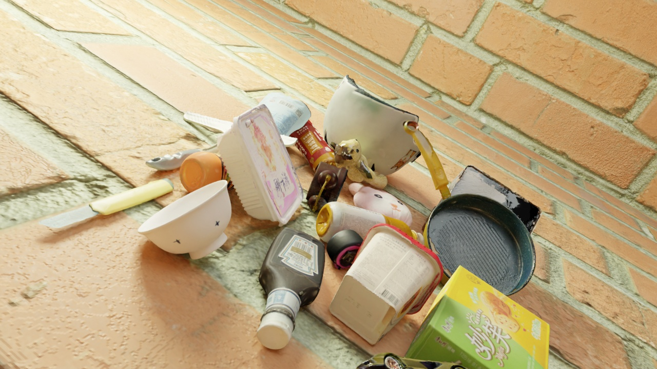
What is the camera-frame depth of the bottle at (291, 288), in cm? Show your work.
Edges: (309, 234), (263, 346)
True size across the view ≈ 15.1 cm
Size in pixels = √((309 − 263)² + (346 − 234)²) = 121 px
Focal length ≈ 470 px
Depth = focal length × true size / size in pixels = 470 × 15.1 / 121 = 58.7 cm
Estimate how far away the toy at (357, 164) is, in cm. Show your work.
Edges: (342, 140), (380, 189)
True size across the view ≈ 12.0 cm
Size in pixels = √((380 − 342)² + (189 − 140)²) = 62 px
Depth = focal length × true size / size in pixels = 470 × 12.0 / 62 = 91.0 cm
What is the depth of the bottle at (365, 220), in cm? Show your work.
Edges: (316, 232), (421, 234)
True size across the view ≈ 17.2 cm
Size in pixels = √((421 − 316)² + (234 − 232)²) = 105 px
Depth = focal length × true size / size in pixels = 470 × 17.2 / 105 = 77.0 cm
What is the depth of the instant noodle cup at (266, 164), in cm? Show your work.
Edges: (238, 116), (284, 224)
True size across the view ≈ 18.2 cm
Size in pixels = √((284 − 238)² + (224 − 116)²) = 117 px
Depth = focal length × true size / size in pixels = 470 × 18.2 / 117 = 73.1 cm
